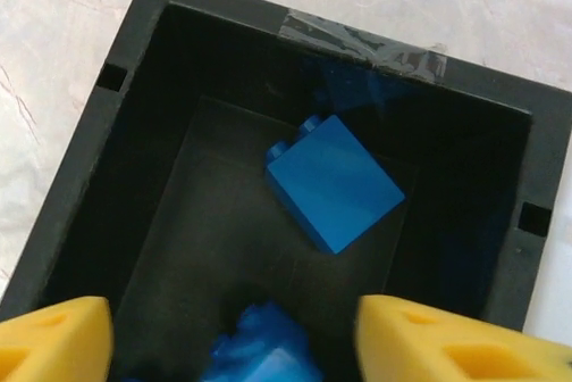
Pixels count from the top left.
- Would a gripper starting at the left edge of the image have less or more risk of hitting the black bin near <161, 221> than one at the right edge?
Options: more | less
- more
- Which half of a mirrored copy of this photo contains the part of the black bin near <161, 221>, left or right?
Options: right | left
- right
